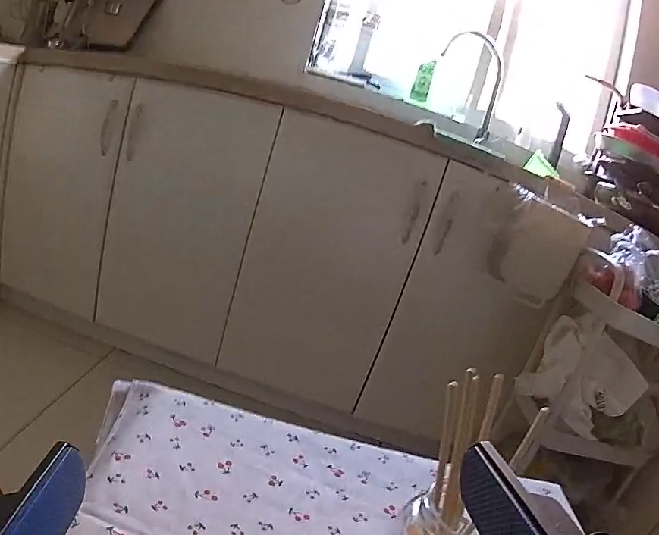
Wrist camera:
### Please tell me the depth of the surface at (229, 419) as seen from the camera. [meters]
0.444

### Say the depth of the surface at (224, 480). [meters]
0.363

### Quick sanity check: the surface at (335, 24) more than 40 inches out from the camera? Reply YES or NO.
YES.

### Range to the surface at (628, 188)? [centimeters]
110.1

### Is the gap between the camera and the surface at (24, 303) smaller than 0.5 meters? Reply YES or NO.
NO.

